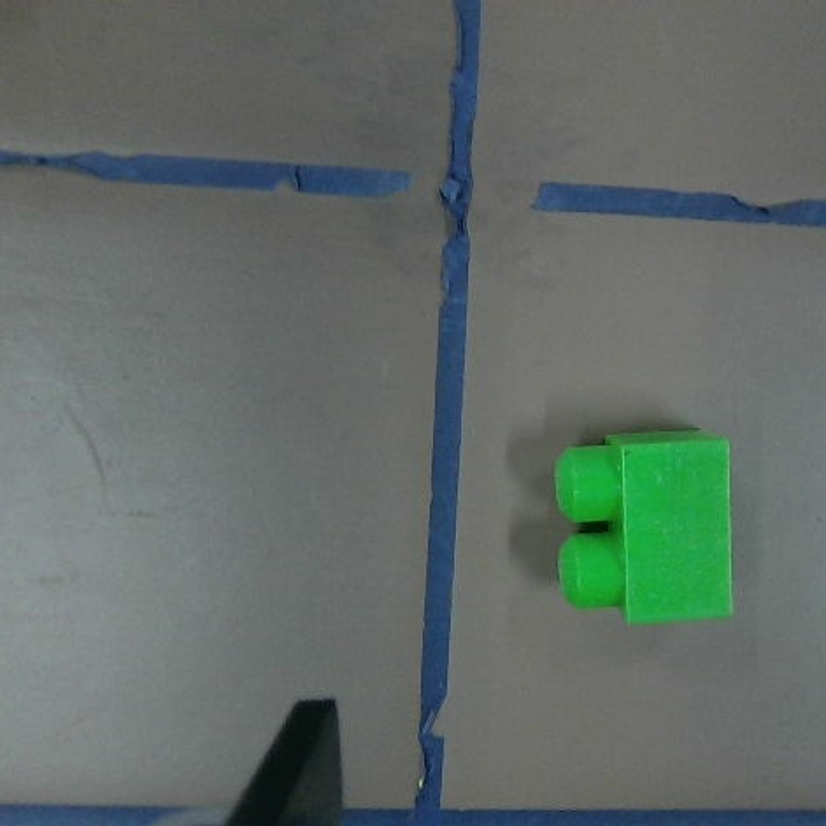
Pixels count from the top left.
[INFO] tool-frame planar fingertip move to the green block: 32mm right, then 22mm up
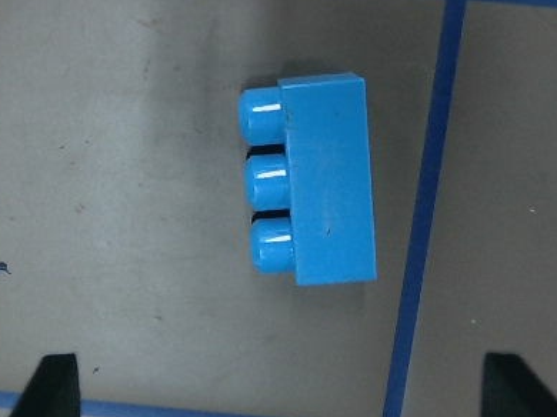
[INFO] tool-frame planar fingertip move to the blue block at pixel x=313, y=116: 22mm right, then 47mm up
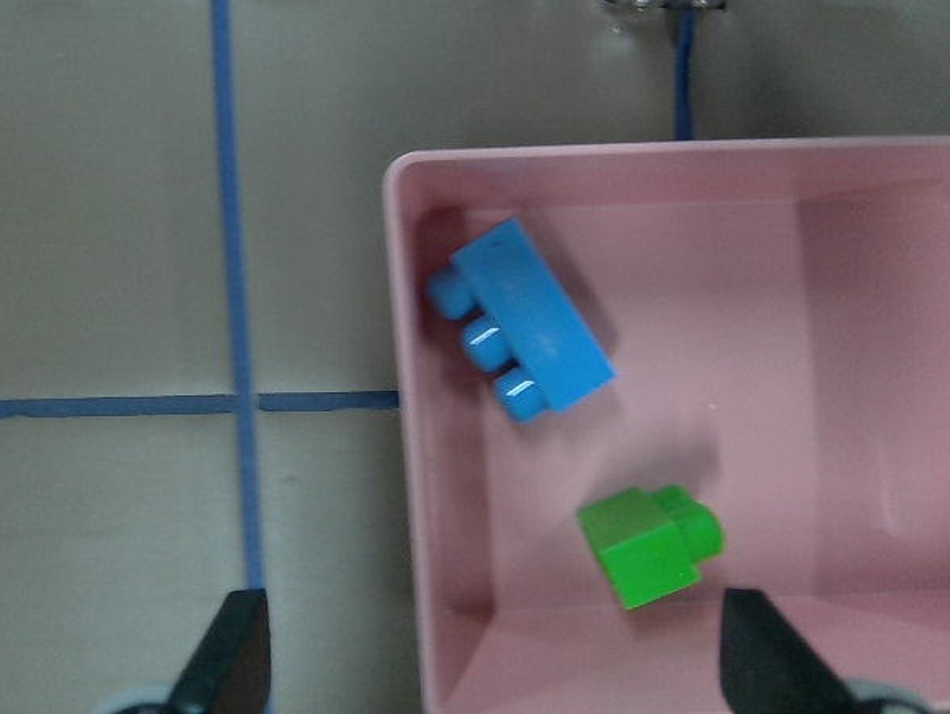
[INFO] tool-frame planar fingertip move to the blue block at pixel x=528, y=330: 29mm right, then 34mm up
